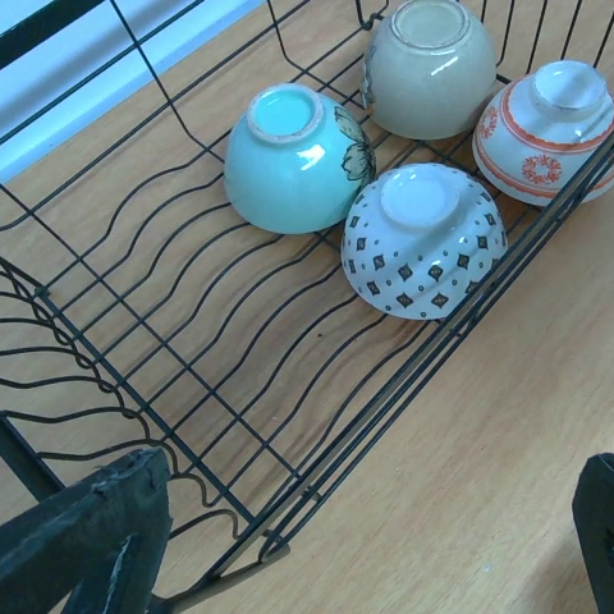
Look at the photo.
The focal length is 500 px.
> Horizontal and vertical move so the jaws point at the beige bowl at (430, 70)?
right by 4.0 cm, then up by 6.6 cm
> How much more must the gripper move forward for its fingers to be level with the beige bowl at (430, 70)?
33.7 cm
